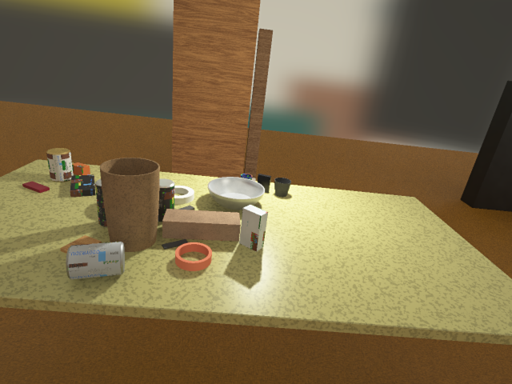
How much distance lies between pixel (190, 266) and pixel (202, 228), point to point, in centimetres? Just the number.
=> 14.7
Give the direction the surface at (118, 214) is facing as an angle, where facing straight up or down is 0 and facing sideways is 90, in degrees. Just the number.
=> 87
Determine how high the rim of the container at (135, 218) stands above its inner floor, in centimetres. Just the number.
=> 20.6
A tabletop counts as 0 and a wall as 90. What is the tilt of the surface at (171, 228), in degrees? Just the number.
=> 90
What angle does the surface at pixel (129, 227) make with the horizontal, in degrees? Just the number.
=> 86
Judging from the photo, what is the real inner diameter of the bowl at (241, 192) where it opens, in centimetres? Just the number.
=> 19.8
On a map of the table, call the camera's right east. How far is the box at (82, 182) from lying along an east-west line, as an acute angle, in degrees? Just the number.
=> 64
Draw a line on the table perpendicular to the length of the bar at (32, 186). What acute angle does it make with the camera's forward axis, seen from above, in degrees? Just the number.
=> 24
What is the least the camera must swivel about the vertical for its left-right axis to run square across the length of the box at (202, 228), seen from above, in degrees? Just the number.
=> 82
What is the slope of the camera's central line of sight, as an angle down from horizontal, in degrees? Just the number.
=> 23
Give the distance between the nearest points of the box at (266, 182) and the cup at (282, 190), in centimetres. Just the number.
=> 1.6
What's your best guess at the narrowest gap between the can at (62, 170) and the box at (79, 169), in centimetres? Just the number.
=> 2.0
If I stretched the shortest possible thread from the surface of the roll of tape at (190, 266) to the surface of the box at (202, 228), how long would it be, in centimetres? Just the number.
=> 5.2
